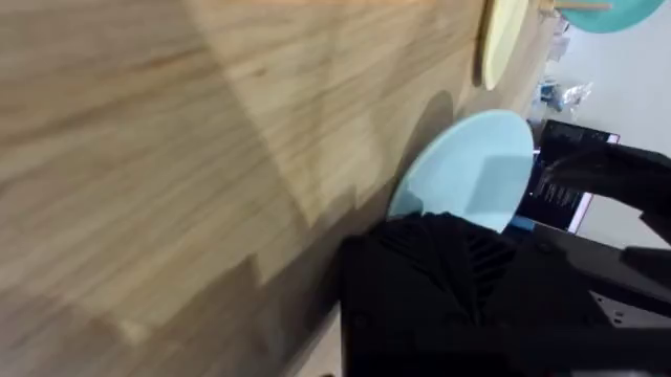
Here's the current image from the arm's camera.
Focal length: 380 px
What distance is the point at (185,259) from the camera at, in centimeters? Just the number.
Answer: 8.1
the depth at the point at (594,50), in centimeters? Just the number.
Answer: 208.1
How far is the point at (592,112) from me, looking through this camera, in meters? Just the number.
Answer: 2.168
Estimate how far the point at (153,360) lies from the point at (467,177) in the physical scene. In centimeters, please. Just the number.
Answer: 17.2
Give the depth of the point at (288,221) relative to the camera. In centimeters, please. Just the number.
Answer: 11.3
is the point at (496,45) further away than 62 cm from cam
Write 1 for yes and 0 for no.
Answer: 0
